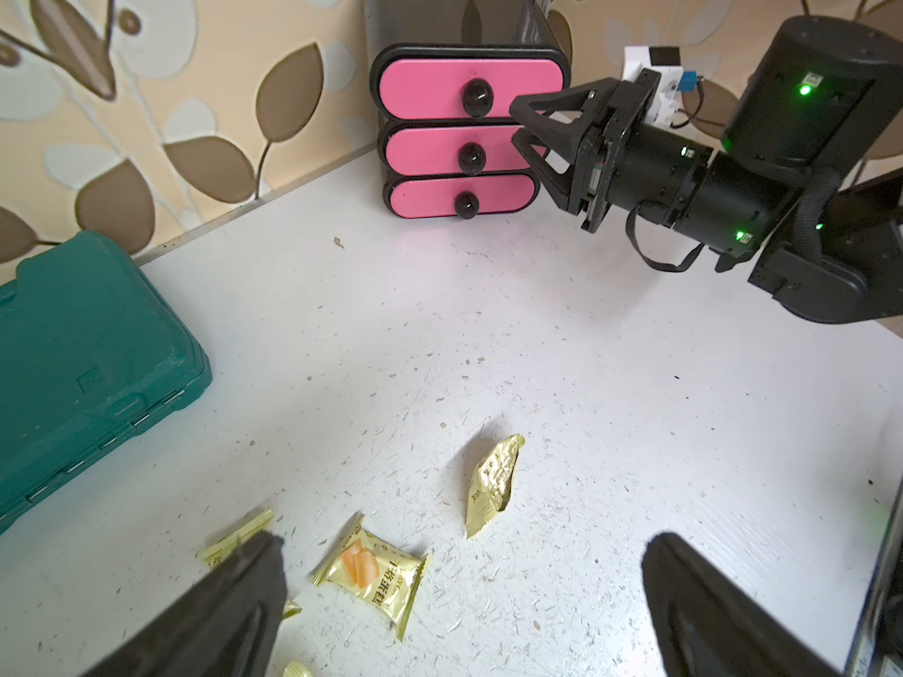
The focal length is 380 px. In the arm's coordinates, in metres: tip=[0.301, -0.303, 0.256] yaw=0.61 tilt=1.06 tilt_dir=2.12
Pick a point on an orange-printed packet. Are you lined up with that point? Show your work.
Orange-printed packet: pixel (371, 572)
Going straight down, the gripper lands at: (437, 586)
Error right in the image ~ -0.050 m
Error up in the image ~ 0.008 m
Image right, in the arm's axes = (cos(yaw), sin(yaw)) = (cos(0.61), sin(0.61)) = (0.820, 0.573)
Image up, in the arm's axes = (-sin(yaw), cos(yaw)) = (-0.573, 0.820)
Move = error right * image right + error up * image up = -0.050 * (0.820, 0.573) + 0.008 * (-0.573, 0.820) = (-0.046, -0.022) m
Target = tip + move = (0.301, -0.303) + (-0.046, -0.022) = (0.255, -0.325) m
Distance to move = sqrt((-0.046)**2 + (-0.022)**2) = 0.051 m
Lined up (within 0.02 m)? 0.051 >= 0.02, so no
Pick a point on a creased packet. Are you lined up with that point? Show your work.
Creased packet: pixel (494, 482)
Going straight down, the gripper lands at: (437, 586)
Error right in the image ~ 0.043 m
Error up in the image ~ 0.066 m
Image right, in the arm's axes = (cos(yaw), sin(yaw)) = (cos(0.61), sin(0.61)) = (0.820, 0.573)
Image up, in the arm's axes = (-sin(yaw), cos(yaw)) = (-0.573, 0.820)
Move = error right * image right + error up * image up = 0.043 * (0.820, 0.573) + 0.066 * (-0.573, 0.820) = (-0.003, 0.079) m
Target = tip + move = (0.301, -0.303) + (-0.003, 0.079) = (0.298, -0.224) m
Distance to move = sqrt((-0.003)**2 + 0.079**2) = 0.079 m
Lined up (within 0.02 m)? 0.079 >= 0.02, so no
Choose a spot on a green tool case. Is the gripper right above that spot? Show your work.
Green tool case: pixel (57, 376)
Going straight down, the gripper lands at: (437, 586)
Error right in the image ~ -0.301 m
Error up in the image ~ 0.128 m
Image right, in the arm's axes = (cos(yaw), sin(yaw)) = (cos(0.61), sin(0.61)) = (0.820, 0.573)
Image up, in the arm's axes = (-sin(yaw), cos(yaw)) = (-0.573, 0.820)
Move = error right * image right + error up * image up = -0.301 * (0.820, 0.573) + 0.128 * (-0.573, 0.820) = (-0.320, -0.068) m
Target = tip + move = (0.301, -0.303) + (-0.320, -0.068) = (-0.019, -0.371) m
Distance to move = sqrt((-0.320)**2 + (-0.068)**2) = 0.327 m
Lined up (within 0.02 m)? 0.327 >= 0.02, so no
